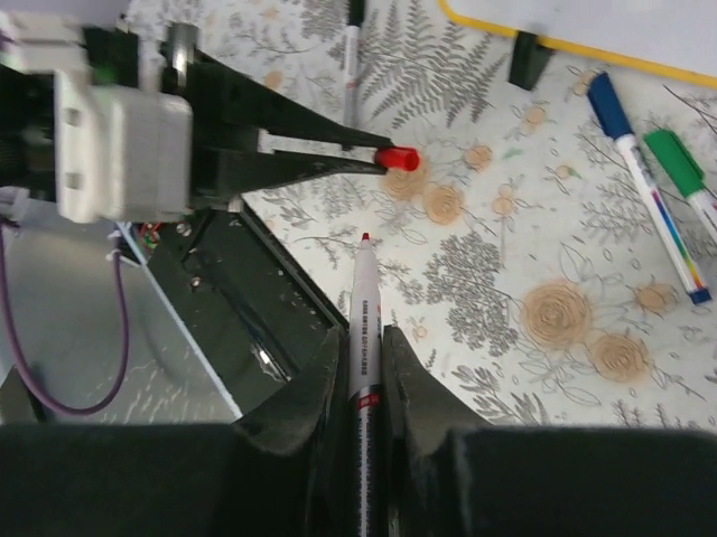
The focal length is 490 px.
Prompt: Compute the depth of the red marker located at x=364, y=302 in camera coordinates.
(a) 14.8 cm (b) 22.5 cm
Response: (a) 14.8 cm

Prompt: Find the distance between the point at x=612, y=313 and the camera.
(a) 57.5 cm (b) 27.3 cm (c) 13.0 cm
Response: (b) 27.3 cm

Prompt: Say which is nearer to the lens: the point at x=635, y=78 or the point at x=34, y=96.
(a) the point at x=34, y=96 (b) the point at x=635, y=78
Response: (a) the point at x=34, y=96

Prompt: How far is the point at x=461, y=150 from where the picture was taken?
(a) 33.4 cm (b) 160.2 cm (c) 73.2 cm (d) 15.3 cm
Response: (a) 33.4 cm

Prompt: Judging from the image, how far is the point at x=301, y=345 from the red marker located at x=364, y=302?
(a) 26.2 cm (b) 15.4 cm
Response: (a) 26.2 cm

Prompt: Estimate depth: the point at x=612, y=414.
(a) 15.5 cm (b) 26.9 cm
Response: (b) 26.9 cm

